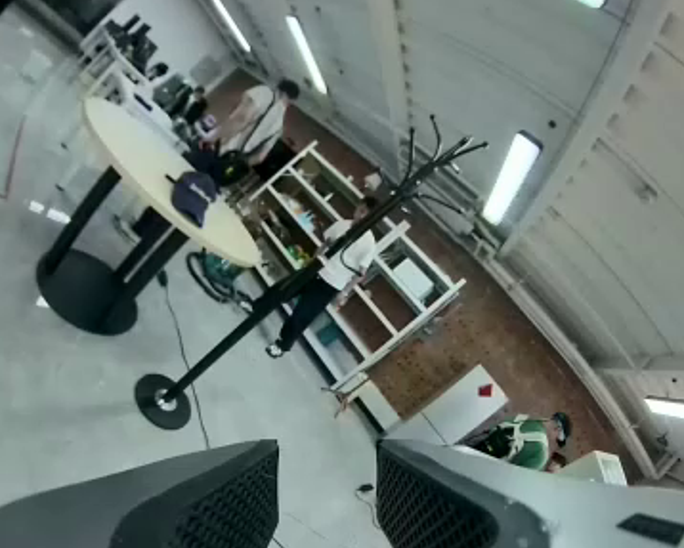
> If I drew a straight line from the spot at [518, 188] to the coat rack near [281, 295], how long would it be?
Around 2.07 metres, point to point.
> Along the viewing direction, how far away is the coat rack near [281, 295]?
It's about 1.10 metres away.
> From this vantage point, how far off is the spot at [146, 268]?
Estimated at 1.05 metres.
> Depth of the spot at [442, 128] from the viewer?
I'd say 3.06 metres.
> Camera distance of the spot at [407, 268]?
Approximately 3.44 metres.
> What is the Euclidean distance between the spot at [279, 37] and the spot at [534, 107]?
Just about 4.45 metres.
